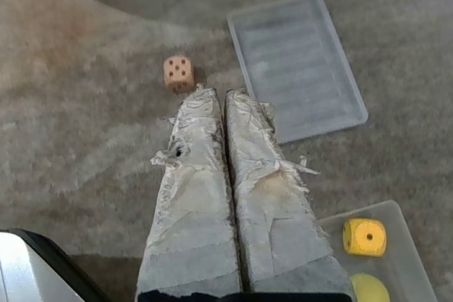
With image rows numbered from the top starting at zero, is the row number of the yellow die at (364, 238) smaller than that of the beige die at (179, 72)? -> no
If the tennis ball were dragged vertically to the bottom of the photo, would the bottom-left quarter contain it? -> no
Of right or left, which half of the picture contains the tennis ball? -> right
